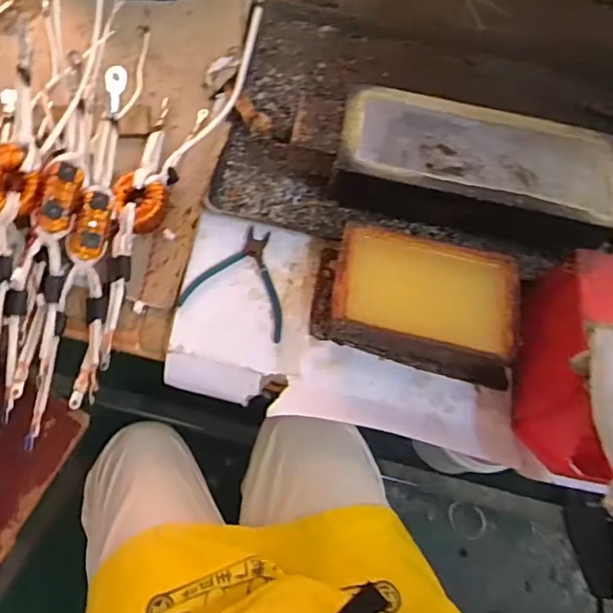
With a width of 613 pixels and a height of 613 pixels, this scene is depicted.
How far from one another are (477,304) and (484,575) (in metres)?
1.03

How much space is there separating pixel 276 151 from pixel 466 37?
47.9 cm

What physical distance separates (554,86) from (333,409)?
2.226 ft

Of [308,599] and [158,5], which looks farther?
[158,5]

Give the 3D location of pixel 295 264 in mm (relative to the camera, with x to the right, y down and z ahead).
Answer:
(-20, -54, 722)

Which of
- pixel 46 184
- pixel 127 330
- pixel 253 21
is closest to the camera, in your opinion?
pixel 46 184

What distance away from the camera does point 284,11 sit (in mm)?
890

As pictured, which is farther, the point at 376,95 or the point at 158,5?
the point at 158,5

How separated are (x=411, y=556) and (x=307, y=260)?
1.173 ft

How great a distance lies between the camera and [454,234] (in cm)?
76.8

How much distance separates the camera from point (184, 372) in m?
0.65

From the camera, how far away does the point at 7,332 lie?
0.61 m

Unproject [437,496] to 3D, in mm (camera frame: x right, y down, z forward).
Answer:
(303, 465, 1471)

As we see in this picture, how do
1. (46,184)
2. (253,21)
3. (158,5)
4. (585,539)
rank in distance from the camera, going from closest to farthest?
1. (585,539)
2. (46,184)
3. (253,21)
4. (158,5)

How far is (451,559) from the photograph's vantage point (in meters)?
1.49

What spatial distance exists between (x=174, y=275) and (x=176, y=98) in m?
0.30

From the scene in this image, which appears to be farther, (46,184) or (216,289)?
(216,289)

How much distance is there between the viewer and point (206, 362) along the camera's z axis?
651mm

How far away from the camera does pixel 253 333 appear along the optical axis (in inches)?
26.41

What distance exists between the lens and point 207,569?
592 millimetres

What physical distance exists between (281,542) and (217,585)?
0.276 ft

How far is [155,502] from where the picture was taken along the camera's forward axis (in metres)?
0.65

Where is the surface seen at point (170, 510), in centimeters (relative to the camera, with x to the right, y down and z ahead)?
(-16.3, 24.0, 64.7)
